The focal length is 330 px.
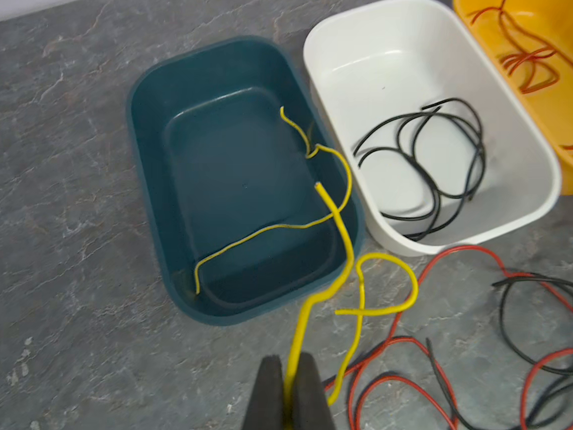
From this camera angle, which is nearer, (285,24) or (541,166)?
(541,166)

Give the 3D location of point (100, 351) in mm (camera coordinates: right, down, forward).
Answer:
(-166, 112, 306)

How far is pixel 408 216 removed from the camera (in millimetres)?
333

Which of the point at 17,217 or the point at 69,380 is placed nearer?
the point at 69,380

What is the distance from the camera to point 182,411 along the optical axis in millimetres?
291

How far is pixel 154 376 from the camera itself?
0.981 ft

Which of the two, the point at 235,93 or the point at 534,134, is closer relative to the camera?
the point at 534,134

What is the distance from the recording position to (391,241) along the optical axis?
285mm

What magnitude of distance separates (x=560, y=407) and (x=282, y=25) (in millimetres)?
457

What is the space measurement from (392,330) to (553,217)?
7.65 inches

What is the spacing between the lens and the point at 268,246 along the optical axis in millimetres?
327

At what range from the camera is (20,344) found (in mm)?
309

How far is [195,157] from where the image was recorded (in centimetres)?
35.6

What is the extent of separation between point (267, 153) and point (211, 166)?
0.06 meters

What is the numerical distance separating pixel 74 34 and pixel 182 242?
328 millimetres

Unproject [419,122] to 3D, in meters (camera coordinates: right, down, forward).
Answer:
(0.146, -0.096, 0.365)

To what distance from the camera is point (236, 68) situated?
35.4cm

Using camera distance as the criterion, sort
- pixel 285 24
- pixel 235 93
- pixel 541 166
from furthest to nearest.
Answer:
pixel 285 24 → pixel 235 93 → pixel 541 166

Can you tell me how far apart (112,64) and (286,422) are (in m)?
0.45

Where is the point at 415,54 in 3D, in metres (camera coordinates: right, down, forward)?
(0.151, -0.177, 0.383)

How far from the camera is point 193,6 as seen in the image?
1.420 feet

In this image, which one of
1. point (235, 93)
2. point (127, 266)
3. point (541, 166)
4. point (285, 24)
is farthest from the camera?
point (285, 24)

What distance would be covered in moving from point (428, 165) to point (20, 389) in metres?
0.43
